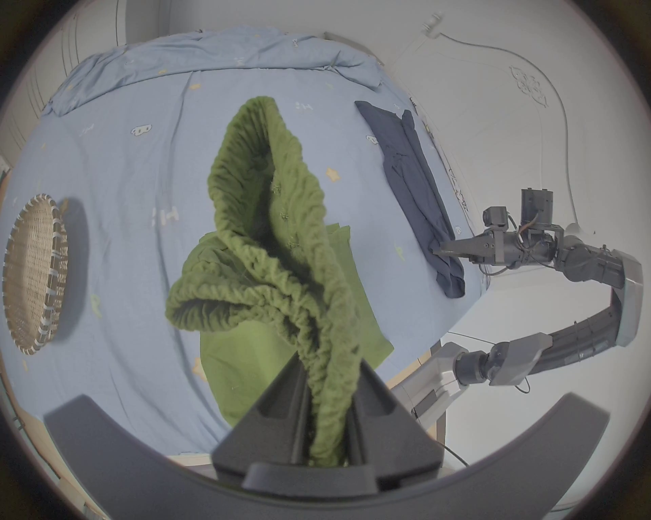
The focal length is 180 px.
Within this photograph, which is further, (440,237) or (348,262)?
(440,237)

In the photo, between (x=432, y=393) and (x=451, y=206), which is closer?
(x=432, y=393)

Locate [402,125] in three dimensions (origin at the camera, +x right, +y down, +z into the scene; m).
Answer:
(0.300, -0.526, 0.542)

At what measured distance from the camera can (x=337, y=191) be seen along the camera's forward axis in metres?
0.362

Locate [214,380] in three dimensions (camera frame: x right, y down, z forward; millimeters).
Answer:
(-160, 172, 194)

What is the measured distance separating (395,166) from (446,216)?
240 millimetres

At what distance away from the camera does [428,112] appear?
2.188 feet

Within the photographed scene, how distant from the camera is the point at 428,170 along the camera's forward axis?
52.7 centimetres

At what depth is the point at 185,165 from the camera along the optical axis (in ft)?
0.791

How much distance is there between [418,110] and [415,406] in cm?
124.2

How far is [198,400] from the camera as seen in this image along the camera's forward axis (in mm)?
184

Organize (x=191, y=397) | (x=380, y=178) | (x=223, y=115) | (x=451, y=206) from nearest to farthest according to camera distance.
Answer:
(x=191, y=397), (x=223, y=115), (x=380, y=178), (x=451, y=206)

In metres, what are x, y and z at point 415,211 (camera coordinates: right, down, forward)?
(0.249, -0.136, 0.446)

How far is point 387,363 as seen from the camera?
1.071 ft

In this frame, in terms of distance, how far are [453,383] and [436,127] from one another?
1.074m

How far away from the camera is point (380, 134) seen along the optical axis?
18.00 inches

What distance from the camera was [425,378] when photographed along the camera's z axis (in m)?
0.333

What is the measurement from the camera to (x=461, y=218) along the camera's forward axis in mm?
603

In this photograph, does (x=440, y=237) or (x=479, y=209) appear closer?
(x=440, y=237)

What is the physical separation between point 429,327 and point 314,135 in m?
0.565

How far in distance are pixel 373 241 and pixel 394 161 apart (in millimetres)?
282

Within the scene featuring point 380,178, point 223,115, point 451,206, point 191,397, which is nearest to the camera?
point 191,397

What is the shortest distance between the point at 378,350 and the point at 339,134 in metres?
0.519
